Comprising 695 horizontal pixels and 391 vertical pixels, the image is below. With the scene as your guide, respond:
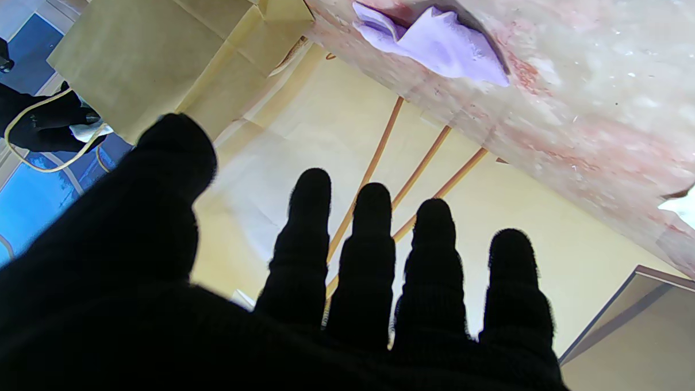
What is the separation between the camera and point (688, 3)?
118 millimetres

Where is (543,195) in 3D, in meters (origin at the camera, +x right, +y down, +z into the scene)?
(0.268, -0.001, 0.433)

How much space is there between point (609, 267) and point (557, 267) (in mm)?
55

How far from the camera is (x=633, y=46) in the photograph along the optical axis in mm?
152

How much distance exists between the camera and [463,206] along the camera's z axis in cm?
47.9

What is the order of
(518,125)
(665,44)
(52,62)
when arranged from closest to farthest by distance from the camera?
1. (665,44)
2. (518,125)
3. (52,62)

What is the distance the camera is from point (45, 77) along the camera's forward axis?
64.4 cm

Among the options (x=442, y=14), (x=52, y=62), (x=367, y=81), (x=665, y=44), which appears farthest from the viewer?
(x=367, y=81)

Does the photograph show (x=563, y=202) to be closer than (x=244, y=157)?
Yes

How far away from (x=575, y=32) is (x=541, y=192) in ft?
1.026

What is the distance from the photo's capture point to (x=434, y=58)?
0.849 feet

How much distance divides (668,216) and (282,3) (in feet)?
1.525

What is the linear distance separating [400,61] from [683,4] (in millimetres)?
281

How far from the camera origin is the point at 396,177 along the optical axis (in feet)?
1.725

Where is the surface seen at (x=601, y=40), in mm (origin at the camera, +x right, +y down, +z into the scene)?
(132, -80, 161)

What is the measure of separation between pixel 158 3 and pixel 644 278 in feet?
2.226

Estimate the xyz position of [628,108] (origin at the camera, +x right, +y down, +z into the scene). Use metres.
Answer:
(0.171, -0.053, 0.190)

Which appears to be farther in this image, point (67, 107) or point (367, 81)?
point (367, 81)

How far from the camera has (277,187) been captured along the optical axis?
1.903 feet

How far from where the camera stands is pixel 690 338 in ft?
1.179

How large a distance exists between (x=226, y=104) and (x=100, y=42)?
0.165m

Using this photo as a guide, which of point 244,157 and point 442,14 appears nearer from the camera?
point 442,14

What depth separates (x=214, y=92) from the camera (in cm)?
39.9
